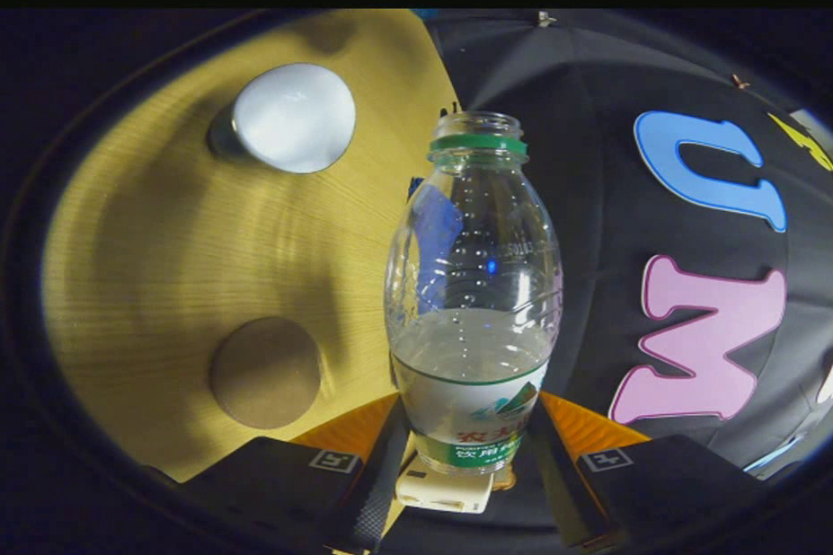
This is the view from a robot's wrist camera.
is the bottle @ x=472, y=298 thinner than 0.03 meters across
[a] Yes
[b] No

[b] No

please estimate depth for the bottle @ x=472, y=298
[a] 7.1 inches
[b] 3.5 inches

[b] 3.5 inches

